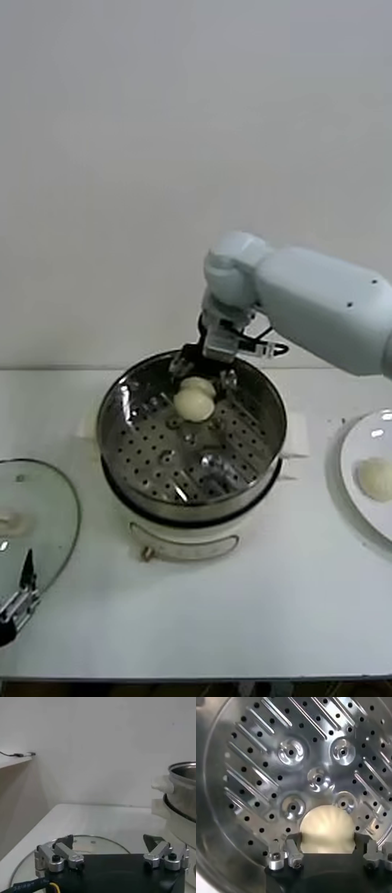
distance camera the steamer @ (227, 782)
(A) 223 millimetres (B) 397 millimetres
(A)
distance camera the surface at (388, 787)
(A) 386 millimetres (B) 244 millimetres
(B)
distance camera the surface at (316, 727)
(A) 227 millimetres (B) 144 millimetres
(A)
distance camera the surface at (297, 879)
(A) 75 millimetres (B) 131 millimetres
(B)
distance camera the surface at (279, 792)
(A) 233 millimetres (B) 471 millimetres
(A)
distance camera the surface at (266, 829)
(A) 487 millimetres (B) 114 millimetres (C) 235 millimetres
(C)
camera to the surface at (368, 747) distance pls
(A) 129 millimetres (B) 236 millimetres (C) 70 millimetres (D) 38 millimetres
(B)
